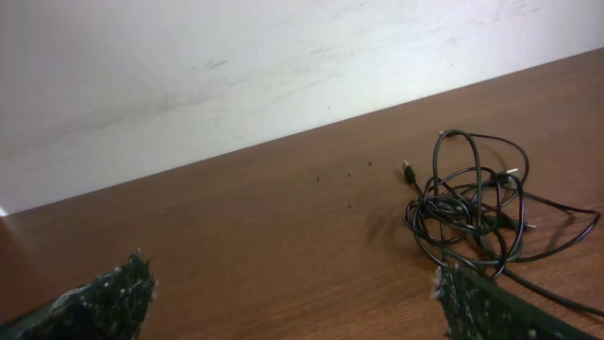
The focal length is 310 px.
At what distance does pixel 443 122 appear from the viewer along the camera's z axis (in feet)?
1.720

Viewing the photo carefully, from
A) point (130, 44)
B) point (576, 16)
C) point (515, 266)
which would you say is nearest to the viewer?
point (515, 266)

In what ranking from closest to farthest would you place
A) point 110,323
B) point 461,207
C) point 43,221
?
point 110,323 < point 461,207 < point 43,221

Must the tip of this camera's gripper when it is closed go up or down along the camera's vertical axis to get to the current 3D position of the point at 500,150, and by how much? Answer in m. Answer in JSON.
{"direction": "up", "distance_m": 0.061}

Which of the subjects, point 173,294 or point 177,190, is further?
point 177,190

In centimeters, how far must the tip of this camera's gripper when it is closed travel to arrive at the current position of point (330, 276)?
22.2

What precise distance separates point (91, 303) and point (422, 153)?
17.75 inches

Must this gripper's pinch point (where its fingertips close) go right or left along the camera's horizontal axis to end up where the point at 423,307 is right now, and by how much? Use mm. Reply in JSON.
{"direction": "right", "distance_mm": 102}

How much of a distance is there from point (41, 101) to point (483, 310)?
70.7 cm

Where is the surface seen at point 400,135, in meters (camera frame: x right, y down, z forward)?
(0.166, -0.059, 0.519)

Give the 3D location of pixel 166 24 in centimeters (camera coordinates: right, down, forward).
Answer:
(-22.9, -24.6, 51.1)

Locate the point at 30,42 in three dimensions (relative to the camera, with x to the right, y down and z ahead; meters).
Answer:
(-0.444, -0.208, 0.496)

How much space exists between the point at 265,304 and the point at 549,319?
0.264 meters

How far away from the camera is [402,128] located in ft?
1.764

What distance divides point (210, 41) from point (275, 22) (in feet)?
0.384

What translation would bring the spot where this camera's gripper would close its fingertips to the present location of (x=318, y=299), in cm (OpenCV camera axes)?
(1.6, 8.6, 18.9)

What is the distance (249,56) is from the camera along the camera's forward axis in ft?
1.820

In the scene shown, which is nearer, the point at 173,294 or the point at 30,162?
the point at 173,294

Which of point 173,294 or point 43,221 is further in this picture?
point 43,221

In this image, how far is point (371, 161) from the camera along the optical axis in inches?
18.39

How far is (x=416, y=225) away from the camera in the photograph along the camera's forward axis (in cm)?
32.2

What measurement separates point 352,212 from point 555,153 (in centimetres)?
26.9

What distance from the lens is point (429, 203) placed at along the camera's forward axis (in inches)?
12.63

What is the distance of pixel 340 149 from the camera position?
52.6cm

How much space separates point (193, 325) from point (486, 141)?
0.446 metres

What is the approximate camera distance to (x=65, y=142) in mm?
577

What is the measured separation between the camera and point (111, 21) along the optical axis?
499mm
